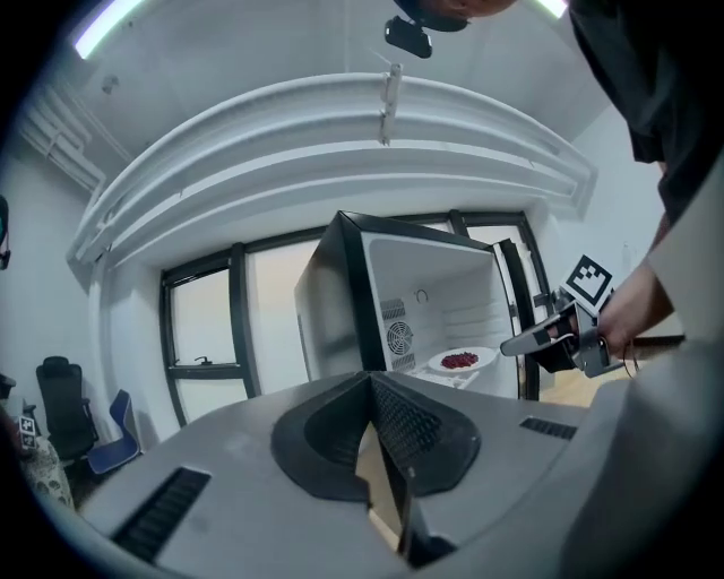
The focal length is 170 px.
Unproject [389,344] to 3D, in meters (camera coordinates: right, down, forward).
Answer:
(0.058, 0.128, 0.385)

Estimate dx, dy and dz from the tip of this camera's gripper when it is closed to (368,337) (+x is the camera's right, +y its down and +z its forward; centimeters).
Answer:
(-0.5, -1.3, 3.1)

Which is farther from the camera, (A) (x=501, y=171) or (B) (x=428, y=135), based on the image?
(A) (x=501, y=171)

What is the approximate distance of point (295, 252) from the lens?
1.121 meters

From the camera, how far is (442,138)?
71.3cm

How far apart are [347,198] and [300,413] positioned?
1.013 metres

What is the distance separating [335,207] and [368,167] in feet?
1.032

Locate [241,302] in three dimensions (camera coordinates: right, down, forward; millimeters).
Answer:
(-816, 86, 989)

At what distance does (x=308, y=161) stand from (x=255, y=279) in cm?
83.8

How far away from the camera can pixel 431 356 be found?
0.456 m

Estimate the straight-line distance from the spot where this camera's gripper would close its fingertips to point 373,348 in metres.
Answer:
0.031

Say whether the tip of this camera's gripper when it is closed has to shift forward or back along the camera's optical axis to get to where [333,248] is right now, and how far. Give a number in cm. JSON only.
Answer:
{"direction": "forward", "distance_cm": 6.2}

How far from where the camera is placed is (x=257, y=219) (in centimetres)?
88.1

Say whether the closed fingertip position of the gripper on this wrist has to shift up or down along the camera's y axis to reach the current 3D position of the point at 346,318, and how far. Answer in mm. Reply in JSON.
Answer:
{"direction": "up", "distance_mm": 27}

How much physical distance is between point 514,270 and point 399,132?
0.852 metres

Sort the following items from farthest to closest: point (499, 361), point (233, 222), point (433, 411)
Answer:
point (233, 222), point (499, 361), point (433, 411)

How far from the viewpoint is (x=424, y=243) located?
21.0cm

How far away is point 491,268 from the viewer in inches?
14.02

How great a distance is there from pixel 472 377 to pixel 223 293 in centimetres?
144.7

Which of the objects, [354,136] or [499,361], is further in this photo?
[354,136]

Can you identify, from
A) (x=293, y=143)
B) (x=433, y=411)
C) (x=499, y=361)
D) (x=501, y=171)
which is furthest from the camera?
(x=501, y=171)

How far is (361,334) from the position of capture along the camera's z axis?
0.139 metres

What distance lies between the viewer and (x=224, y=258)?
1032mm

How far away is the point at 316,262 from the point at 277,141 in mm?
836

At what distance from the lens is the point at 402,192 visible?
36.52 inches

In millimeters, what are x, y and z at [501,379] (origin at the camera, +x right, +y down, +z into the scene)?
(348, 229, 336)

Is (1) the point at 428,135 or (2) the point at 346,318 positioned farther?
(1) the point at 428,135
